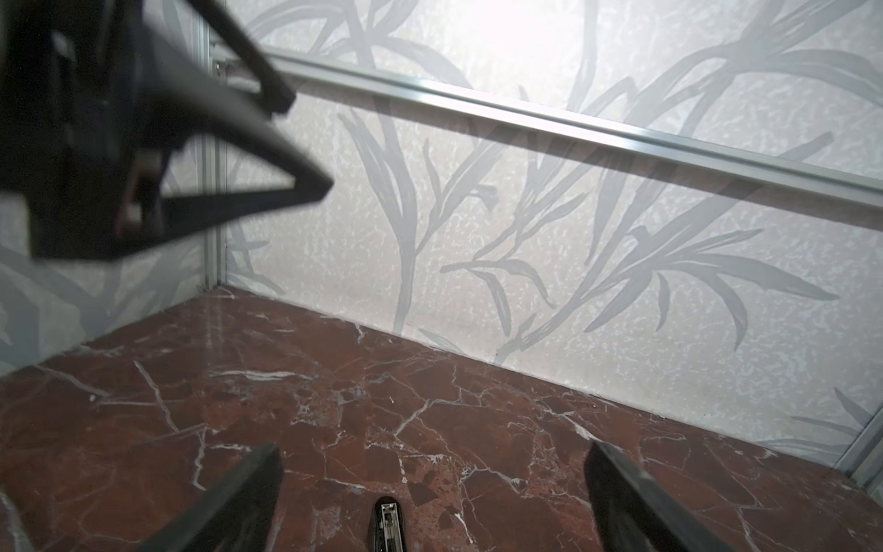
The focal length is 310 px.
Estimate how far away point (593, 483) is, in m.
0.090
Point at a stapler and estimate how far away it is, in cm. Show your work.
Position in the image: (387, 523)
Edge pixels: (370, 525), (403, 523)
Apparent span = √((403 - 370)² + (525 - 523)²) = 33 px
Actual span ≈ 2.8 cm
Depth = focal length × actual span / apparent span = 310 × 2.8 / 33 = 26.3 cm
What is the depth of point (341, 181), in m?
0.564
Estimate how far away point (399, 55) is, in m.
0.492
